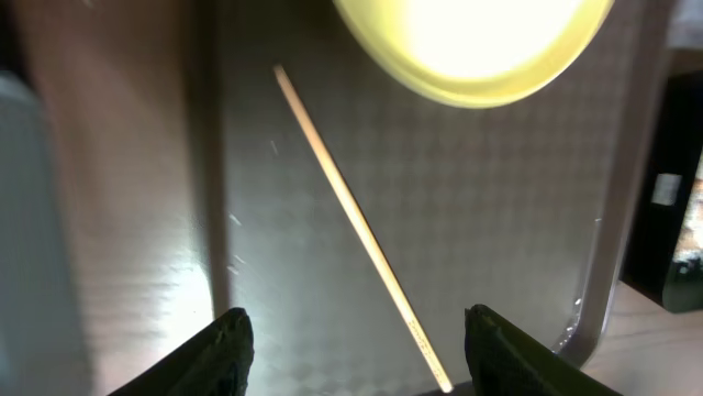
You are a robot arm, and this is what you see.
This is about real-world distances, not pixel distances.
distance from the point at 187,111 to the point at 406,354 is roughly 20.4 cm
Between the point at 268,242 and the point at 187,111, the one lying at greater depth is the point at 268,242.
Of the point at 406,354 and the point at 221,218, nearest the camera position is the point at 221,218.
The distance between the camera and the point at 119,53 comes out to 15.4 cm.
The depth at the point at 223,58 is 16.8 cm.
Straight-line distance, the point at 223,58 to the point at 108,18: 4.8 cm.
The point at 108,18 appears at a camera distance of 15.0 cm.
